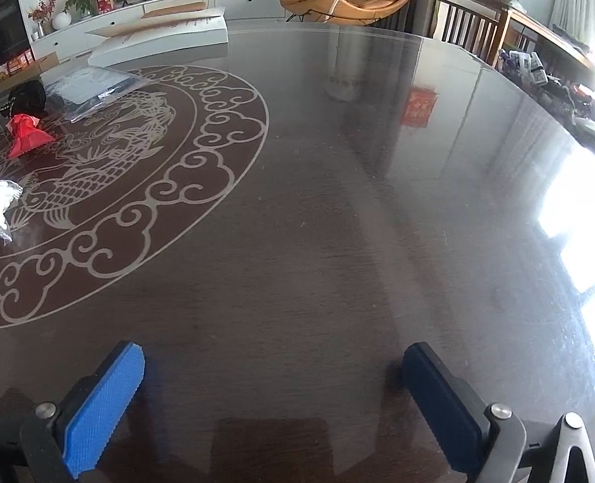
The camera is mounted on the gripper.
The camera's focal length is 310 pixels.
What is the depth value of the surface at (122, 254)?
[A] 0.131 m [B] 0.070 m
A
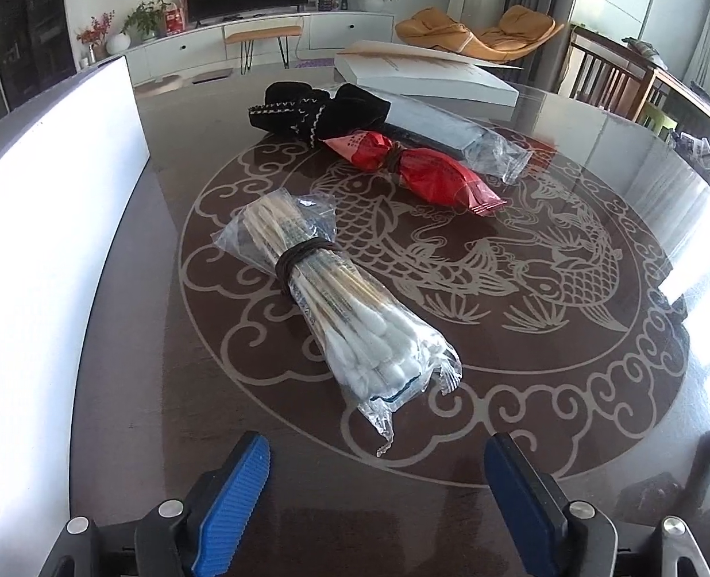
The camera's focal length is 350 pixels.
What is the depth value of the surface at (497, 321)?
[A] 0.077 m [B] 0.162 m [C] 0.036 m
B
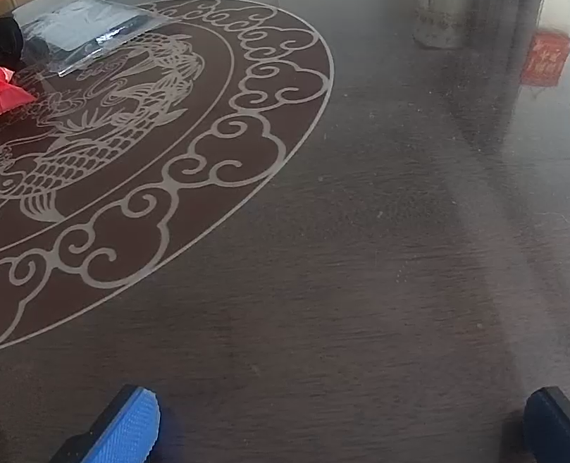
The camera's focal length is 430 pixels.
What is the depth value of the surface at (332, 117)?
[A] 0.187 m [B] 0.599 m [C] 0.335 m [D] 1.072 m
A
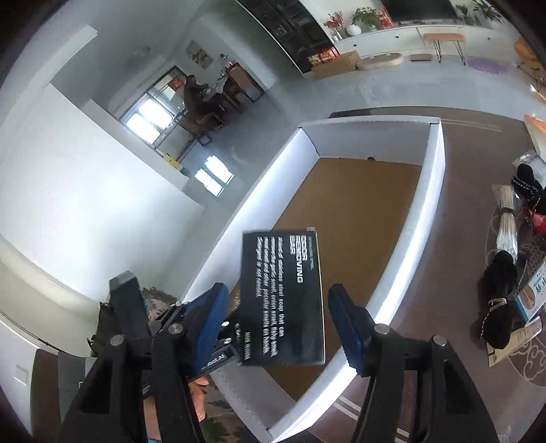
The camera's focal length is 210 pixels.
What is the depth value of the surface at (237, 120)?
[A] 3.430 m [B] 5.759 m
A
